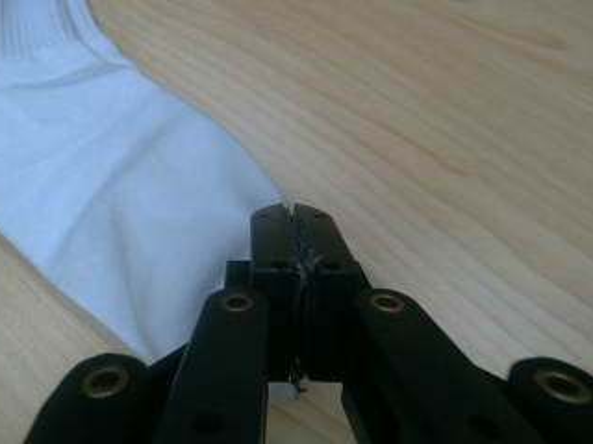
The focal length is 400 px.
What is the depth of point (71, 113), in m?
0.173
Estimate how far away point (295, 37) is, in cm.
19.6
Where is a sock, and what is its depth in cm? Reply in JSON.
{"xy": [108, 178], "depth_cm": 16.5}
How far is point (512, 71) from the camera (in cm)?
19.2
